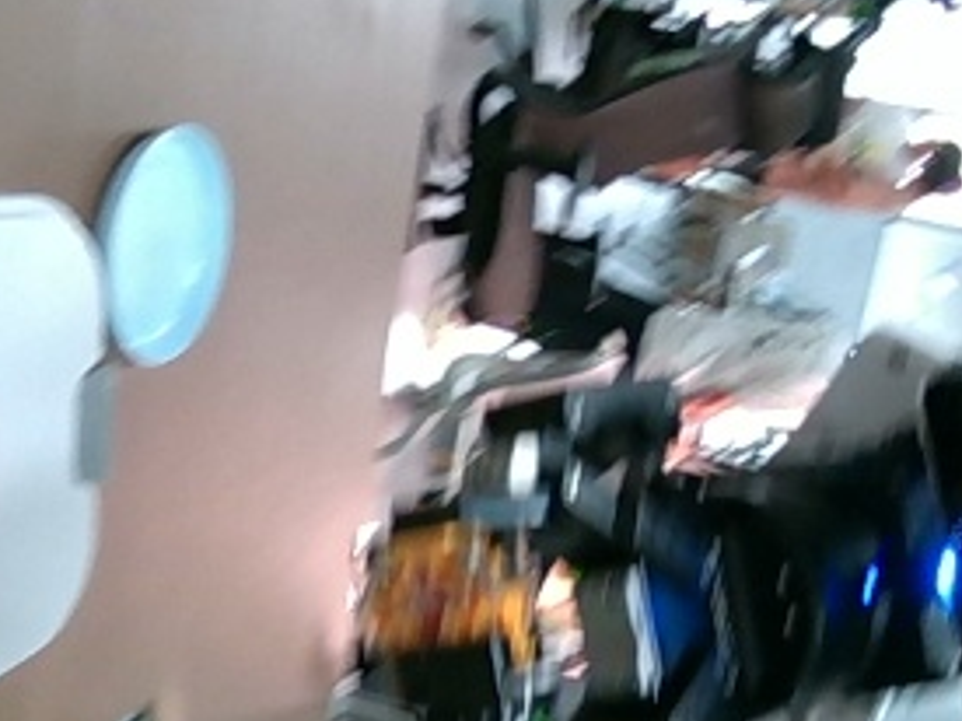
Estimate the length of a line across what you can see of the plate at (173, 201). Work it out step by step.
Actual size ≈ 18.3 cm
Edge pixels: (166, 131), (166, 362)
Size in the image = 362 - 131 = 231 px
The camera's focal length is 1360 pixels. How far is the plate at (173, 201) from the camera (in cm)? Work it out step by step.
Depth = focal length * actual size / size in the image = 1360 * 18.3 / 231 = 107.7 cm
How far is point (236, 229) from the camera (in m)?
1.20
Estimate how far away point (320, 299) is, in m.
1.43
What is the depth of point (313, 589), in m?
1.62
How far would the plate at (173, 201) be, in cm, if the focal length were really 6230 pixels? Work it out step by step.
Depth = focal length * actual size / size in the image = 6230 * 18.3 / 231 = 493.5 cm
